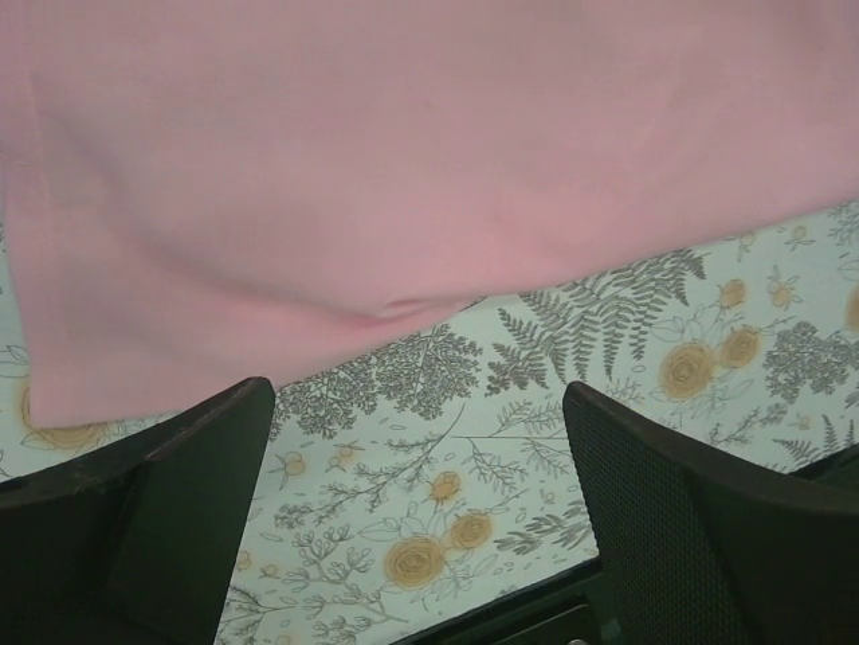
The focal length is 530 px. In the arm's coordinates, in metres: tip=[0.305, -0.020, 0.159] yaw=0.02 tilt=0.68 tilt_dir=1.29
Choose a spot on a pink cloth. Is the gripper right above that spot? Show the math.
Pink cloth: at (258, 187)
Spot straight below the gripper: (356, 301)
Offset right in the picture ≈ -0.047 m
Offset up in the picture ≈ 0.059 m
Picture right, in the arm's axes = (cos(yaw), sin(yaw)) = (cos(0.02), sin(0.02)) = (1.000, 0.020)
Picture up, in the arm's axes = (-sin(yaw), cos(yaw)) = (-0.020, 1.000)
Move = offset right * picture right + offset up * picture up = -0.047 * (1.000, 0.020) + 0.059 * (-0.020, 1.000) = (-0.048, 0.058) m
Goal = tip + move = (0.305, -0.020) + (-0.048, 0.058) = (0.257, 0.038) m
Distance to move = sqrt((-0.048)^2 + 0.058^2) = 0.075 m
Lined up (within 0.02 m)? 0.075 >= 0.02, so no
